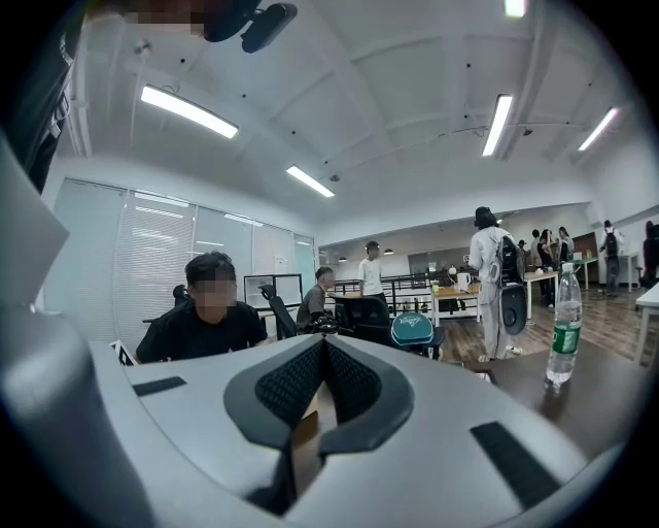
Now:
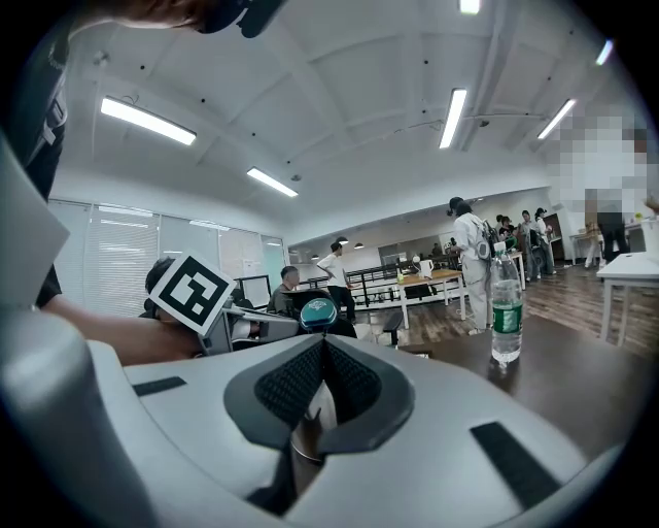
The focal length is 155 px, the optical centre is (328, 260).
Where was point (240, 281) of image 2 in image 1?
[273, 277]
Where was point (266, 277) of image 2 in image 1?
[298, 276]
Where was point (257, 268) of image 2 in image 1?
[288, 266]
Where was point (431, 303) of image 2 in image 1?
[462, 319]
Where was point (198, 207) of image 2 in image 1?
[234, 201]
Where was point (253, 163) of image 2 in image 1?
[293, 161]
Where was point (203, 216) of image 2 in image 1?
[238, 210]
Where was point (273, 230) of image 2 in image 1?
[305, 229]
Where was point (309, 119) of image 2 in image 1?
[350, 119]
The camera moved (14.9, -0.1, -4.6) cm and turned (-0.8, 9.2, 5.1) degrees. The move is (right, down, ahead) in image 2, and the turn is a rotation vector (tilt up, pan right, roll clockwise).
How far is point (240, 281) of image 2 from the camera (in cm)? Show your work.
In image 1: (273, 277)
Lens distortion: too large to triangulate
Depth ≈ 190.1 cm
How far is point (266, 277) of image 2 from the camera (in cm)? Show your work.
In image 1: (298, 276)
Lens distortion: small
With the camera's turn undone = (298, 276) rotated by (0.8, -9.2, -5.1) degrees = (273, 278)
Parallax in x = 273 - 266 = 7 px, too small to triangulate
Depth ≈ 210.7 cm
